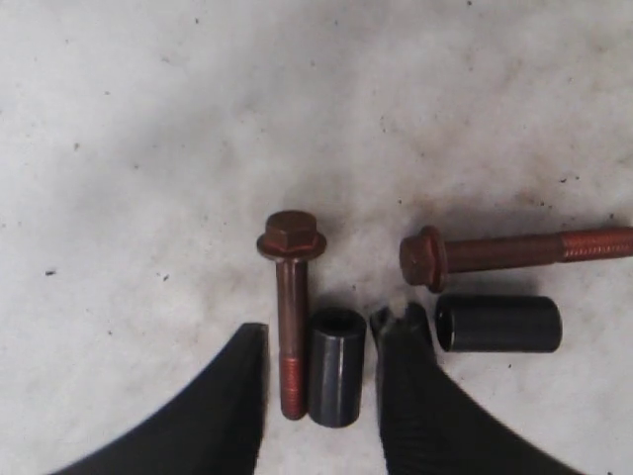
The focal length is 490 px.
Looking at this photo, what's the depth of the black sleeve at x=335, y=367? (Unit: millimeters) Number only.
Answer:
144
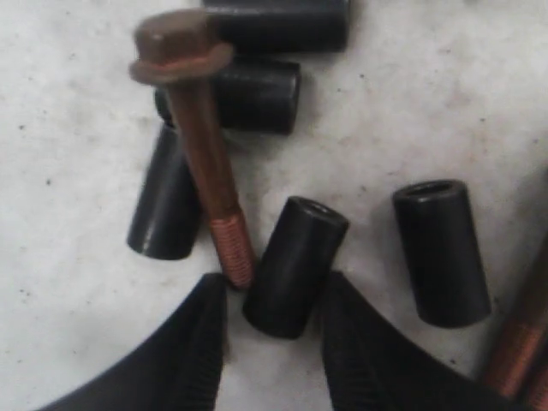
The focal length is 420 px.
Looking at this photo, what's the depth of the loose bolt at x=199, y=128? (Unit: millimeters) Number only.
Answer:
87
